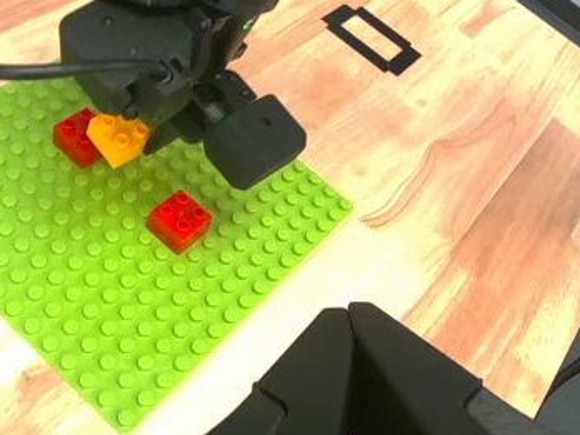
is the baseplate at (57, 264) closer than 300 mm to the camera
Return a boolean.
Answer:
False
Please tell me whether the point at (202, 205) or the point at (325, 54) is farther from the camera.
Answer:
The point at (325, 54).
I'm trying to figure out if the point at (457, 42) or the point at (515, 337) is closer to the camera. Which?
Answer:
The point at (515, 337).
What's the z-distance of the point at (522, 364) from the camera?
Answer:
497 mm.
